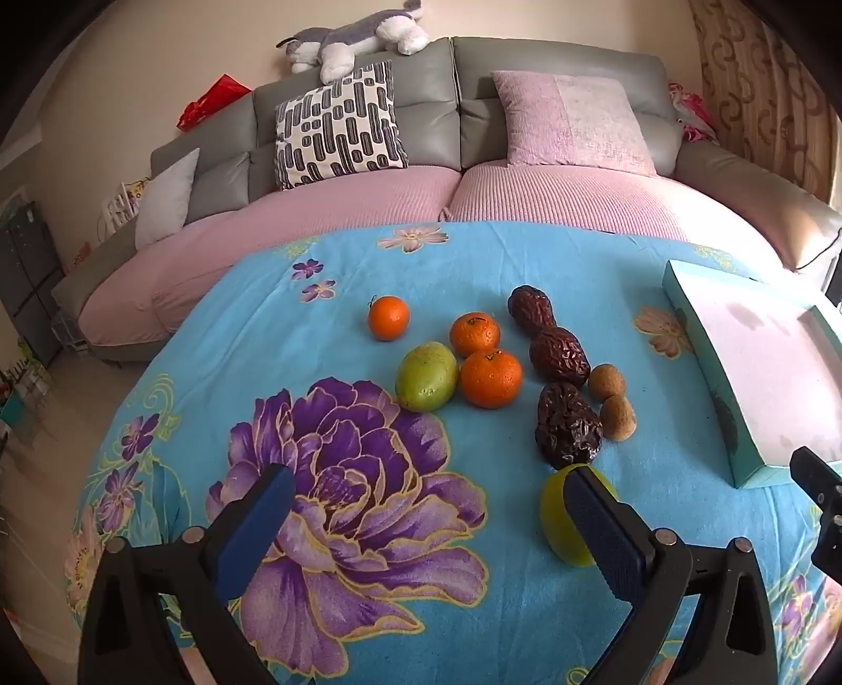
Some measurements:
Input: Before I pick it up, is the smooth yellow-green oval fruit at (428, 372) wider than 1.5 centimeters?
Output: yes
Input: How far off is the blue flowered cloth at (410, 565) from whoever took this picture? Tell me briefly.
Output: 13.9 centimeters or so.
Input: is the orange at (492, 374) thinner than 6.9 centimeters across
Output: yes
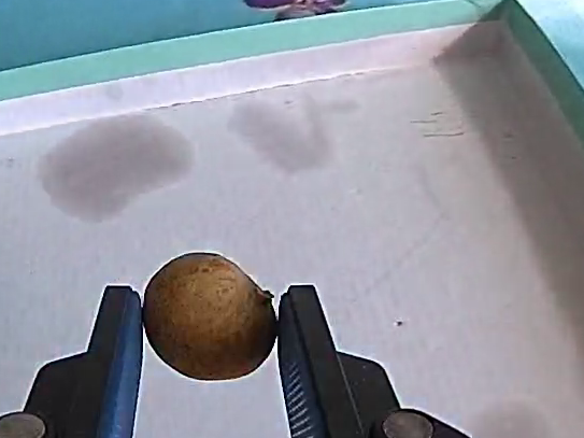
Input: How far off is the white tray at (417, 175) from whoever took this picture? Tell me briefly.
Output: 23.7 centimeters or so.
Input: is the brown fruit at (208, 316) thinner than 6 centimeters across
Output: yes
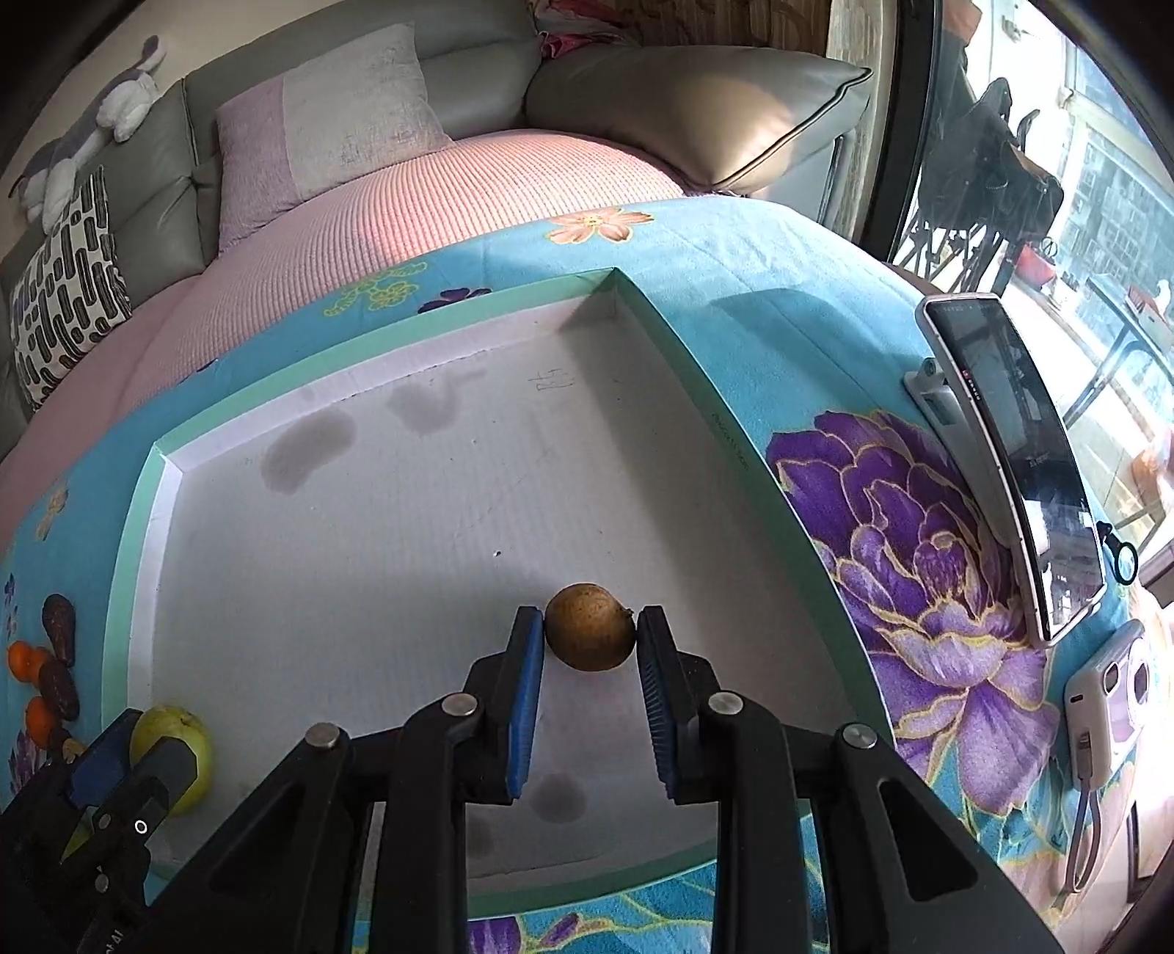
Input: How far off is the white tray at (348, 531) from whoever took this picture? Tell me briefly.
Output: 16.8 centimeters or so.
